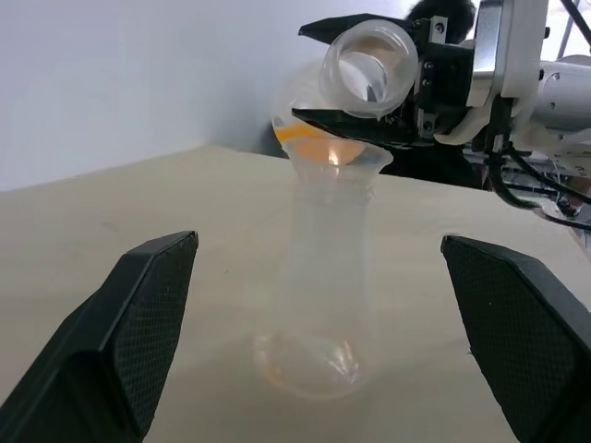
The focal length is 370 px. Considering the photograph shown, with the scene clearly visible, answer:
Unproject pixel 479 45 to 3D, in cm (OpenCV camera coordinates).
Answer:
(9.7, -9.4, 19.0)

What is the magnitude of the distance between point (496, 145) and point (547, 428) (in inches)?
7.52

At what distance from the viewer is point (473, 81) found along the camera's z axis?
7.76 inches

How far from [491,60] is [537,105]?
56 mm

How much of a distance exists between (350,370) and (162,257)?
0.216 m

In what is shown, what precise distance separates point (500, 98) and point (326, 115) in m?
0.098

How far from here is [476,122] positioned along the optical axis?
21.9 centimetres

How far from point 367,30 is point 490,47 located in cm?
6.5

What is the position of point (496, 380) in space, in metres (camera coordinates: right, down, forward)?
(0.041, 0.033, 0.074)

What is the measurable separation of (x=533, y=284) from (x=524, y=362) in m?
0.014

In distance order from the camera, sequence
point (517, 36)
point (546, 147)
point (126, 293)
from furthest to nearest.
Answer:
point (546, 147) → point (517, 36) → point (126, 293)

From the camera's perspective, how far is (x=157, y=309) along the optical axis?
2.89 inches

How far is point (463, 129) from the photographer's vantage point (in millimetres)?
227

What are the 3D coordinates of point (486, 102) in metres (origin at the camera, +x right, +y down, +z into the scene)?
(0.109, -0.069, 0.207)

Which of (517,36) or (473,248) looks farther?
(517,36)

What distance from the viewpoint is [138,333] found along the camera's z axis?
0.066 metres

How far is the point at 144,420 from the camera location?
0.068 m

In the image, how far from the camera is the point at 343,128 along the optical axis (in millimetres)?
227

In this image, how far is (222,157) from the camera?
2.821 ft

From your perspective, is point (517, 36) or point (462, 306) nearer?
point (462, 306)

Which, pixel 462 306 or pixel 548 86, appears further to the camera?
pixel 548 86

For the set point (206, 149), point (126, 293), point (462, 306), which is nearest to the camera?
point (126, 293)

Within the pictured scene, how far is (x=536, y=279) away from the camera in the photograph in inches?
2.73
